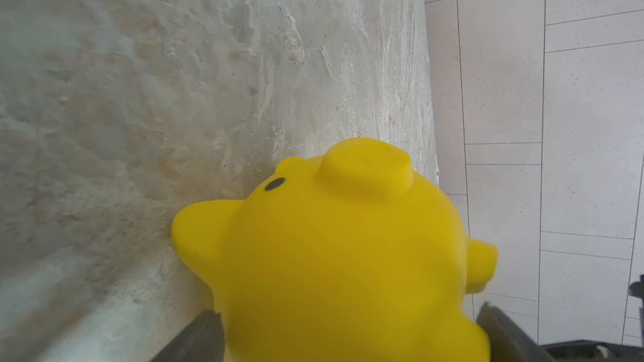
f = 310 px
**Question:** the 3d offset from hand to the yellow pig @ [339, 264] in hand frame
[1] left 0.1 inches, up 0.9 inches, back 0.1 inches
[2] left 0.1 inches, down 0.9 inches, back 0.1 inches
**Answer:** [1]

